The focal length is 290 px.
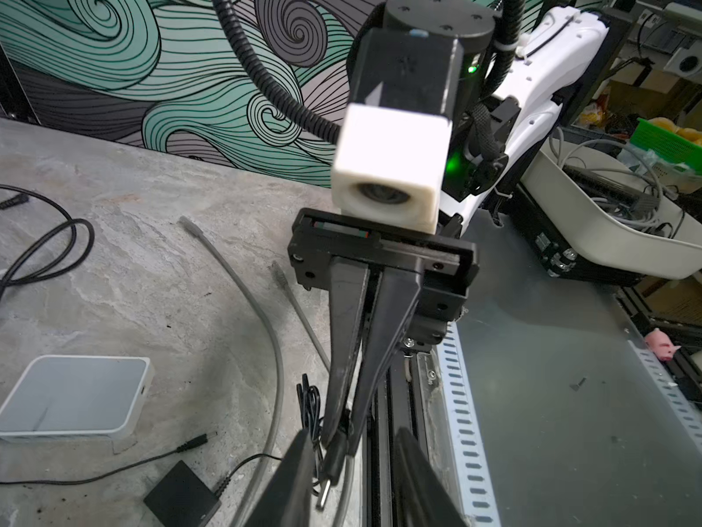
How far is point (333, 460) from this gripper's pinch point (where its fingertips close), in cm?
3.2

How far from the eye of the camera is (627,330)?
1.737 ft

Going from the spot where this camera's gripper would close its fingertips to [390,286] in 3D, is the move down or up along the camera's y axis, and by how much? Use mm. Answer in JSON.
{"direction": "up", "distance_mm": 43}

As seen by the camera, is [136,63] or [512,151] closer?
[512,151]

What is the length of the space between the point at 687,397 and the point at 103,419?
77.9 centimetres

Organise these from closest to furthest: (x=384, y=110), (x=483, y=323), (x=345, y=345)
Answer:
(x=384, y=110)
(x=345, y=345)
(x=483, y=323)

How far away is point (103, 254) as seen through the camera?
409 mm

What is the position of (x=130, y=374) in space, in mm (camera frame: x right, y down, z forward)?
(-222, 105, 297)

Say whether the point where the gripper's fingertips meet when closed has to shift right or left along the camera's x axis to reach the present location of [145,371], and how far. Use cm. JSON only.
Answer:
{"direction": "left", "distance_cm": 21.1}

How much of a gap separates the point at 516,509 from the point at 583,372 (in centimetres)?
24.5

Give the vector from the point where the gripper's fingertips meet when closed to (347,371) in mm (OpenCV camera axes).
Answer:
(-1, -9, 36)

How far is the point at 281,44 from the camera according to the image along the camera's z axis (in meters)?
0.535

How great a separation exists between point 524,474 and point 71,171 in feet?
2.560

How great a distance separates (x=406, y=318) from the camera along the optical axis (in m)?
0.137

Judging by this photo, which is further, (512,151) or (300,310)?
(300,310)

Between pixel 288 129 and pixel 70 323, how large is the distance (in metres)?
0.476

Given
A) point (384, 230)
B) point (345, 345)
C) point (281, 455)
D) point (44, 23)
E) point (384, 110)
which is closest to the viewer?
point (384, 110)

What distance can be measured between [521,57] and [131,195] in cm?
57.2

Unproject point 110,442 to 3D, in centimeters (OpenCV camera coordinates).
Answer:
(-22.7, 15.8, 27.5)

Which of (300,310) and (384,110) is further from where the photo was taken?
(300,310)

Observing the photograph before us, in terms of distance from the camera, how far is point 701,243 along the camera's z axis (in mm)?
526

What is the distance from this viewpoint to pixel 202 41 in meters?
0.535

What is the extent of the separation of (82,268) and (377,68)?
0.475 m

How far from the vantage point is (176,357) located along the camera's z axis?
338mm

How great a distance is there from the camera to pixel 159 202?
499 millimetres

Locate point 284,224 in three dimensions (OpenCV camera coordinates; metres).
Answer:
(-0.117, -0.063, 0.527)

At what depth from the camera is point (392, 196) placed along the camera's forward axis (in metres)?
0.092
